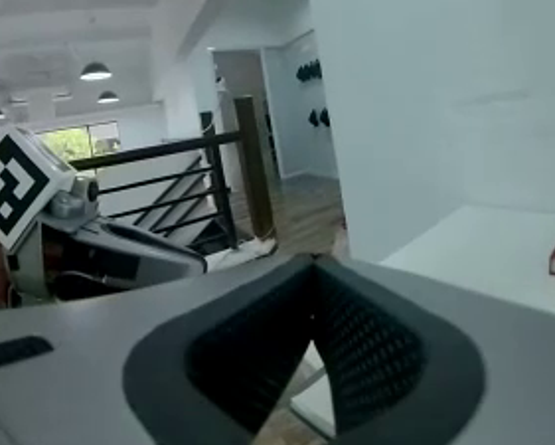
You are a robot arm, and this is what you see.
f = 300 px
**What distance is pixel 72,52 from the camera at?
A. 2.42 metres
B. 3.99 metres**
B

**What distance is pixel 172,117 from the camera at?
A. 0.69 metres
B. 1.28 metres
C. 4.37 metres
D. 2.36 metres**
C

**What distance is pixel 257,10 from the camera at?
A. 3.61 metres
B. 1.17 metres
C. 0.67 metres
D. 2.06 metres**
A

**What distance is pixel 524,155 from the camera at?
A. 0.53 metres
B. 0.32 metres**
A

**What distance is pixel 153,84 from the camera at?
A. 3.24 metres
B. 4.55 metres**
B

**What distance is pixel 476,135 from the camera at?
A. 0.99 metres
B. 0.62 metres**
B

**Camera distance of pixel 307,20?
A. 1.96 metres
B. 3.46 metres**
B

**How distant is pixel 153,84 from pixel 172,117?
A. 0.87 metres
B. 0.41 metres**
A

